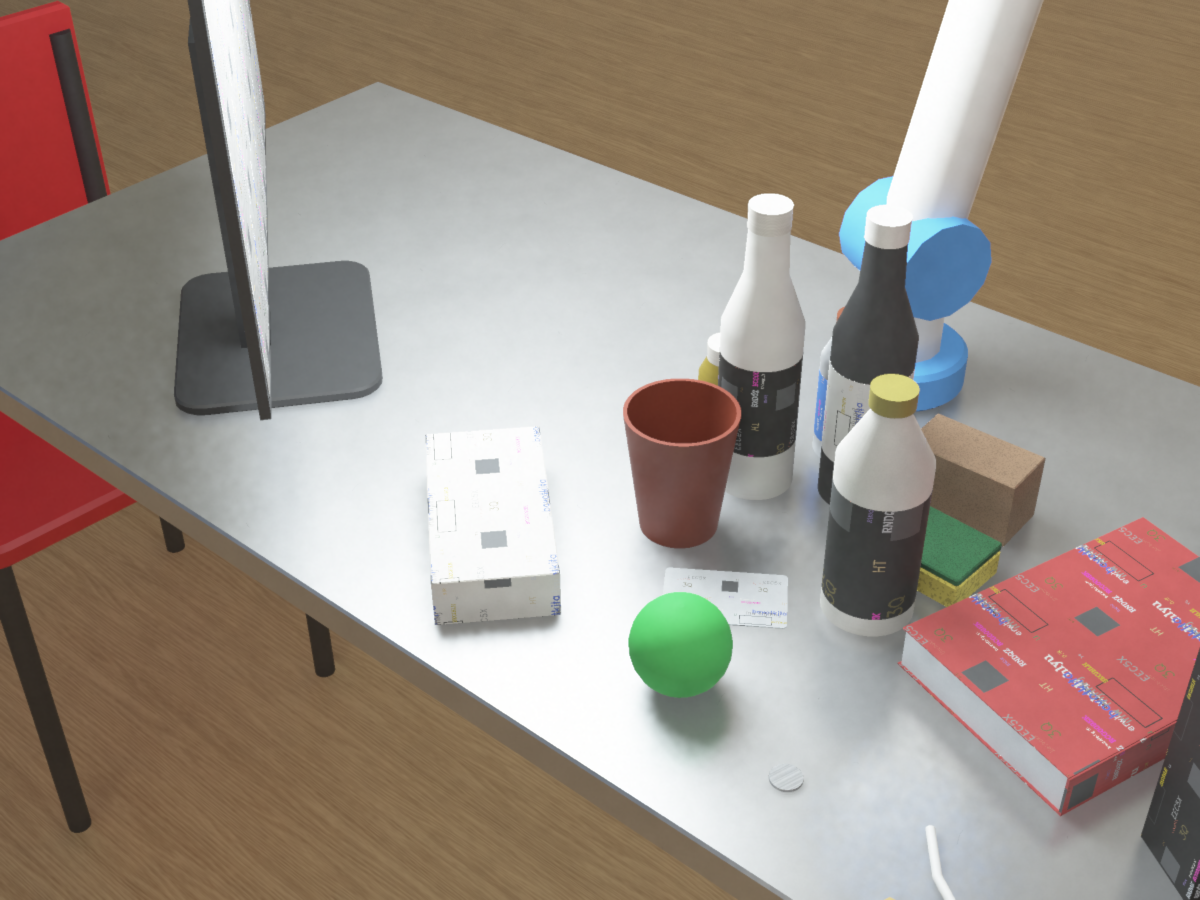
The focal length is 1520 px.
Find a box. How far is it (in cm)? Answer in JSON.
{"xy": [982, 478], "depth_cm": 107.5}
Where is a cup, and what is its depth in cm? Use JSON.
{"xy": [680, 471], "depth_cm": 104.1}
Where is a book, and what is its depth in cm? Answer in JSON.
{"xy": [1071, 662], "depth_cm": 95.2}
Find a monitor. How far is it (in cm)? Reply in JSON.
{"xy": [302, 296], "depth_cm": 136.3}
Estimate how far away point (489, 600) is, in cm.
102.3
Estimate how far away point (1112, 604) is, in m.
0.995
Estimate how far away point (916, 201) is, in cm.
114.7
